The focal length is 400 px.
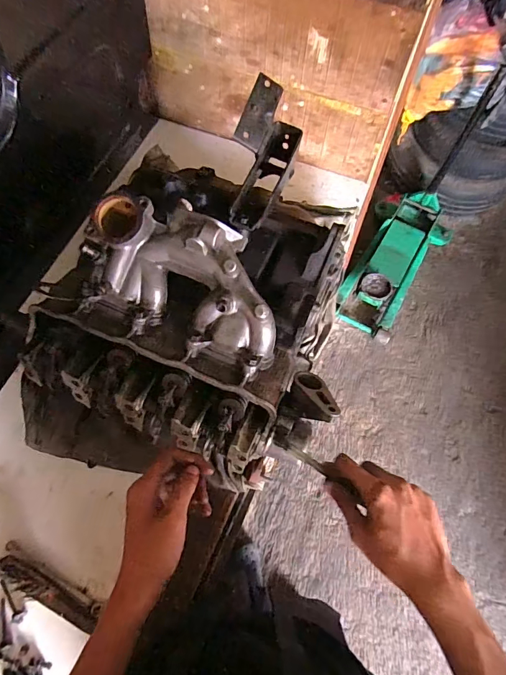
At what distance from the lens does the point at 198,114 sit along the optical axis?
98.1 centimetres

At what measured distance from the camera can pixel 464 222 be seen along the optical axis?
65.65 inches

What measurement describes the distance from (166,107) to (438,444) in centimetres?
130.1

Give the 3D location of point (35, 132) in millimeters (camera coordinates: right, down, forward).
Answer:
(-364, -343, 677)

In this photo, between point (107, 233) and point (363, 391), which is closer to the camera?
point (107, 233)

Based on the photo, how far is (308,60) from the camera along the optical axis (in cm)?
76.9

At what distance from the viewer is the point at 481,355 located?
1439 mm

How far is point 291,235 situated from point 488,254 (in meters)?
1.483

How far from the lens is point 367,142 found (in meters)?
0.862

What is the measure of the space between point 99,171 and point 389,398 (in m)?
1.141

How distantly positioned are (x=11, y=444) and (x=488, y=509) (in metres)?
1.358

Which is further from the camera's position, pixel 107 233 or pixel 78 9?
pixel 78 9

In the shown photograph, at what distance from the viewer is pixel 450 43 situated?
1280mm

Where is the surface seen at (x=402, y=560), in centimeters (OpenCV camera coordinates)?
(13.1, 19.5, 35.3)

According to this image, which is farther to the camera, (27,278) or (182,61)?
(182,61)

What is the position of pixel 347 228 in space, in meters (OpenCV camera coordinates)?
(0.200, -0.230, 0.853)

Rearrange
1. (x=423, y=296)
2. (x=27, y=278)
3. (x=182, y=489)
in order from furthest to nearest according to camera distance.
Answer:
(x=423, y=296) → (x=27, y=278) → (x=182, y=489)

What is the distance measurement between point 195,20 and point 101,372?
28.65 inches

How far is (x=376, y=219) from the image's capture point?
5.573ft

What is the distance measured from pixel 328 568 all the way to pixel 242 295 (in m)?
1.099

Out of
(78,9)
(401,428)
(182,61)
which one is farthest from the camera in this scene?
(401,428)

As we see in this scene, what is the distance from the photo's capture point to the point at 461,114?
4.497ft

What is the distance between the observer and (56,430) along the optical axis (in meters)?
0.656
